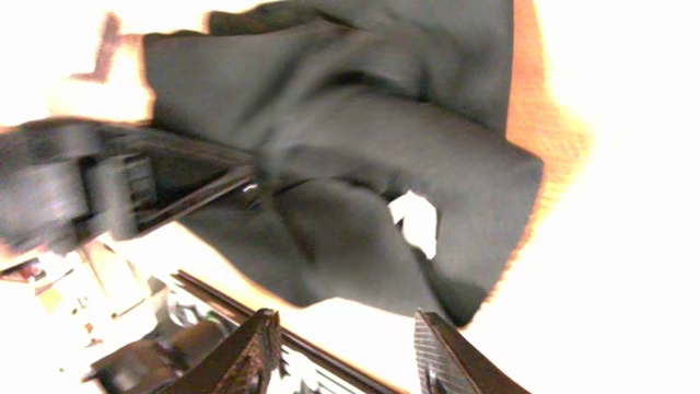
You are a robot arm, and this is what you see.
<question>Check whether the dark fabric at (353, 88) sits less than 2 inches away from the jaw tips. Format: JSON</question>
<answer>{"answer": false}</answer>
